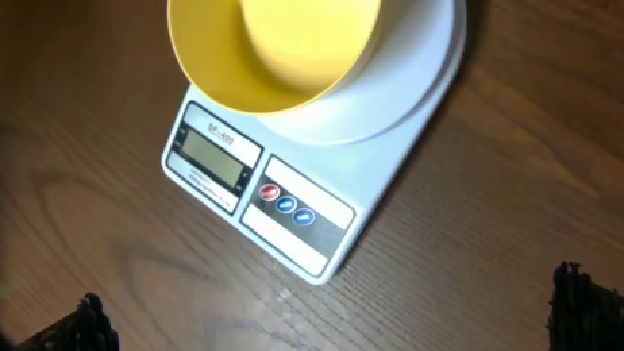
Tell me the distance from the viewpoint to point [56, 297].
Approx. 39.0 centimetres
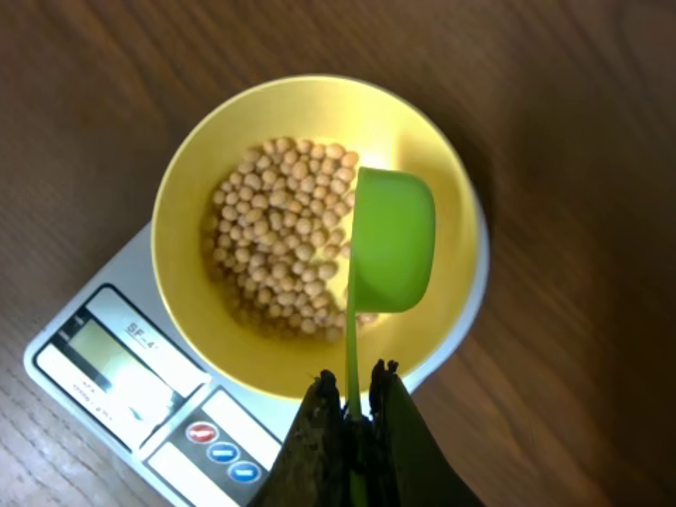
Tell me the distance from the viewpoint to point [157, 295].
Approx. 21.7 centimetres
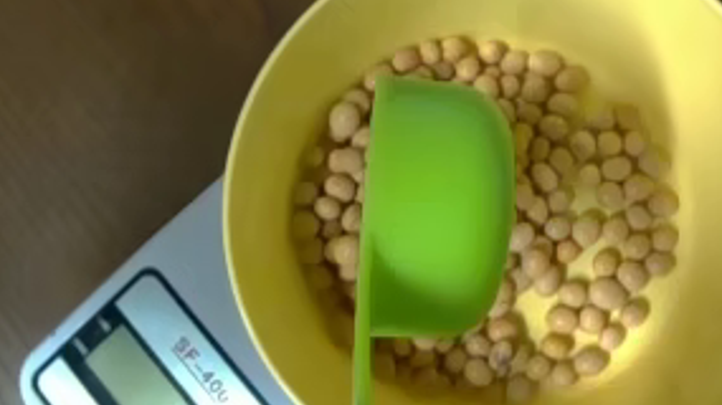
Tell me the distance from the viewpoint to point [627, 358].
Approx. 20.0 centimetres
